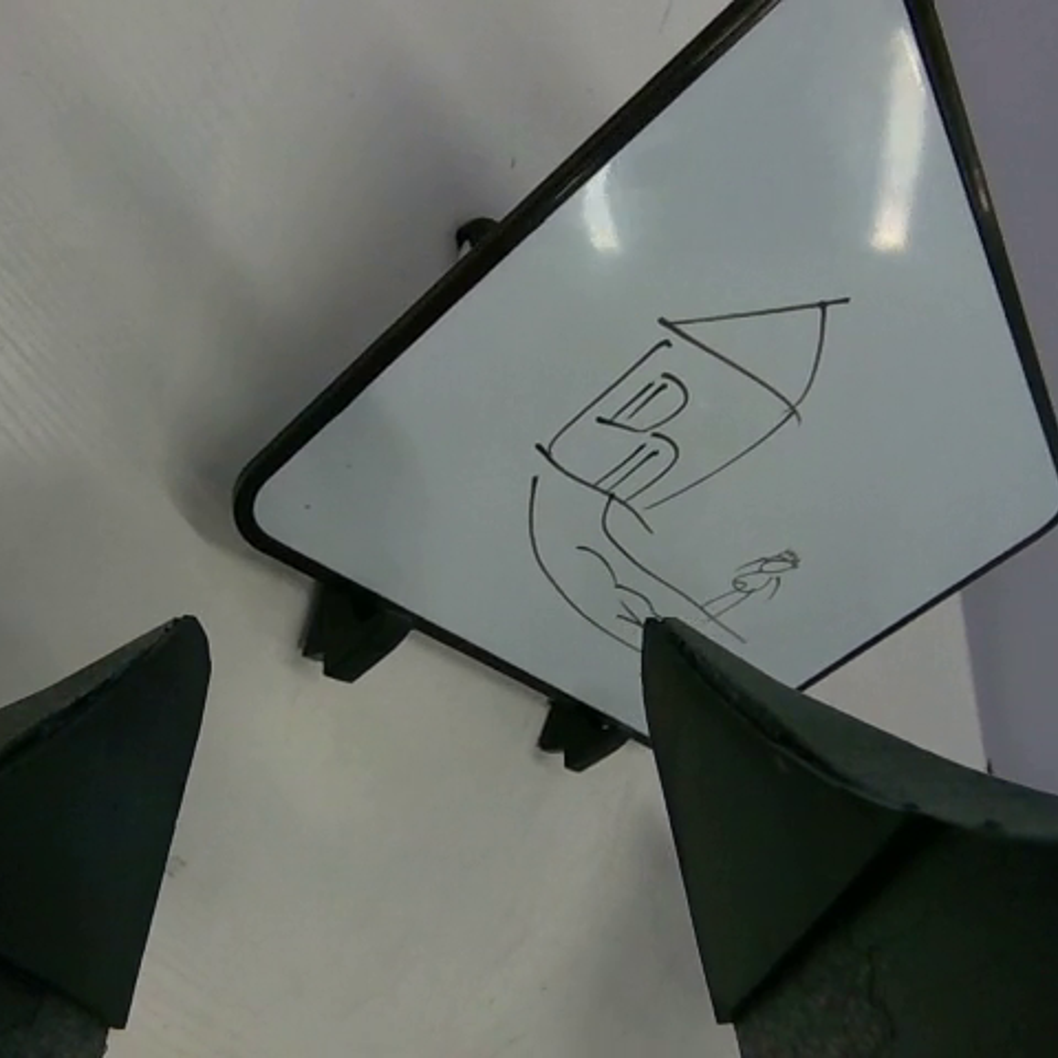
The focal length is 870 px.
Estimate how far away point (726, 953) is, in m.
0.104
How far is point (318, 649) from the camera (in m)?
0.281
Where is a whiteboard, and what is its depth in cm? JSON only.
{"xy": [726, 391], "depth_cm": 25.8}
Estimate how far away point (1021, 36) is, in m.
0.484
